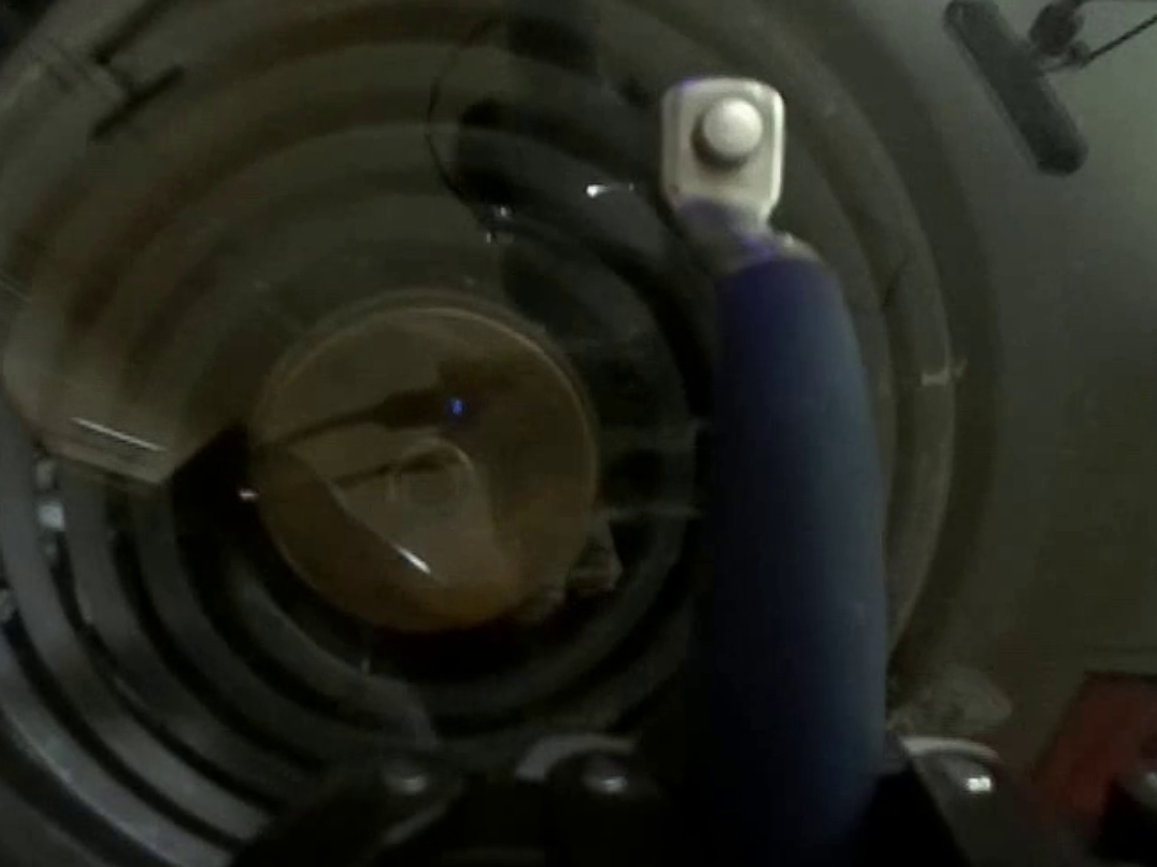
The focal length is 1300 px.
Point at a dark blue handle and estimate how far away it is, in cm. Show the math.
Position in the image: (791, 656)
Endpoints: (708, 588), (886, 595)
Apparent span = sqrt((886 - 708)^2 + (595 - 588)^2) = 178 px
Physical span ≈ 1.6 cm
Distance = focal length * physical span / apparent span = 1300 * 1.6 / 178 = 11.7 cm
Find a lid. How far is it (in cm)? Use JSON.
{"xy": [191, 411], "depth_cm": 22.7}
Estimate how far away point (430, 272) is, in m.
0.223
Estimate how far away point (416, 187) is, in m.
0.219
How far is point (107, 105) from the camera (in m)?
0.205
